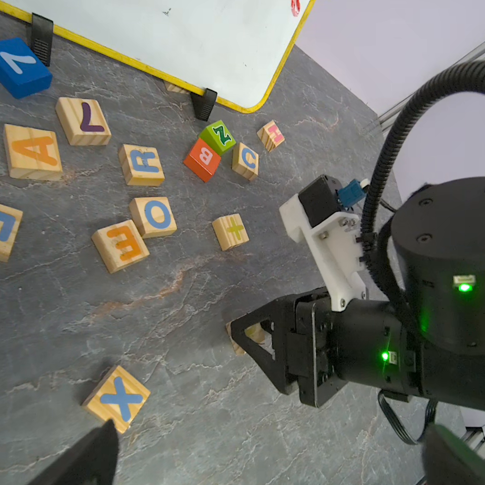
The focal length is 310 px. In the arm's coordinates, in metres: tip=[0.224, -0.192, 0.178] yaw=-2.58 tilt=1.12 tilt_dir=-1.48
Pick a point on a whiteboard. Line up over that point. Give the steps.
Whiteboard: at (197, 37)
Spot straight below the gripper: (87, 440)
Error right in the image: about 0.004 m
Error up in the image: about 0.325 m
Image right, in the arm's axes = (cos(yaw), sin(yaw)) = (cos(-2.58), sin(-2.58)) = (-0.846, -0.533)
Image up, in the arm's axes = (-sin(yaw), cos(yaw)) = (0.533, -0.846)
Move = error right * image right + error up * image up = 0.004 * (-0.846, -0.533) + 0.325 * (0.533, -0.846) = (0.170, -0.277) m
New position = tip + move = (0.224, -0.192) + (0.170, -0.277) = (0.394, -0.469) m
Distance to move = sqrt(0.170^2 + (-0.277)^2) = 0.325 m
Lined up to begin with (within 0.02 m)? 0.325 >= 0.02, so no
